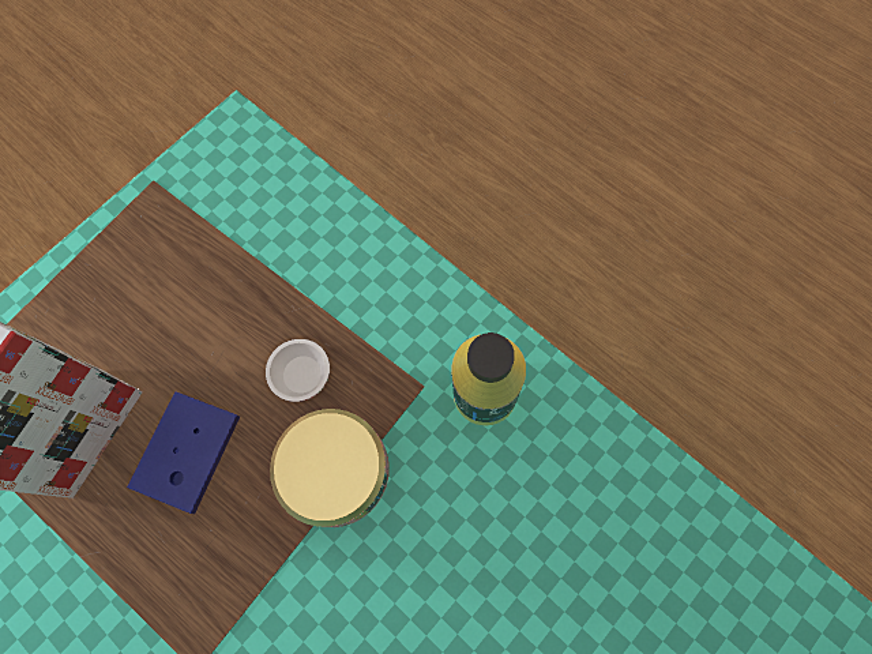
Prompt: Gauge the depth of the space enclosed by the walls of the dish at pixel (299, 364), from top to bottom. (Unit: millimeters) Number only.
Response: 15

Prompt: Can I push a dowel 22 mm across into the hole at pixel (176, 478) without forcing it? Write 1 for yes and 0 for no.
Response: 0

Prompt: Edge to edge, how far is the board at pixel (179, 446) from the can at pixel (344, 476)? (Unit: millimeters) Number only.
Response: 47

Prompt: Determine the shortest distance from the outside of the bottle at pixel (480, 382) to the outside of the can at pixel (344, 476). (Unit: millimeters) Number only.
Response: 64

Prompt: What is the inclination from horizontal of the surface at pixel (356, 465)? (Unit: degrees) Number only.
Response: 0

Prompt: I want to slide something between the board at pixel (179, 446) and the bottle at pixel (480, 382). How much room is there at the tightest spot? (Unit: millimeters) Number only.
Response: 172

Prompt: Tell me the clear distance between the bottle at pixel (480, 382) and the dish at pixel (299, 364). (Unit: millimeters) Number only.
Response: 98

